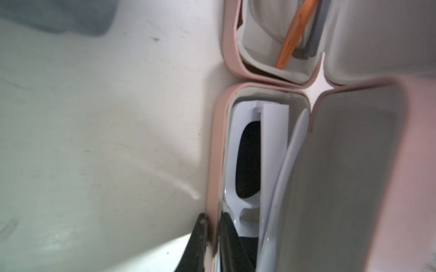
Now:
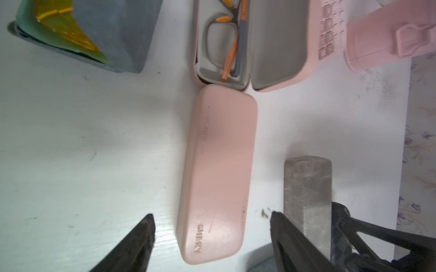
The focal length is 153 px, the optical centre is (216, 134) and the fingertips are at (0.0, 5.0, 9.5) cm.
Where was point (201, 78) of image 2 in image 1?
[244, 58]
